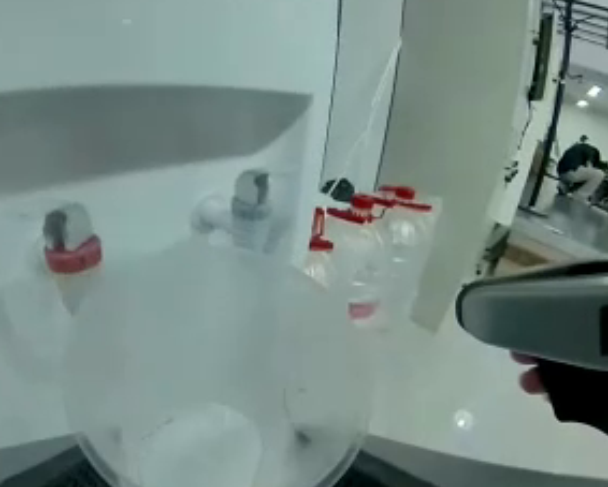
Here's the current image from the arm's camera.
farther item, pixel (379, 219) vs the tap @ (71, 239): Pixel (379, 219).
further back: pixel (280, 168) or pixel (396, 331): Pixel (396, 331).
pixel (396, 50) distance from viewpoint: 1112 mm.
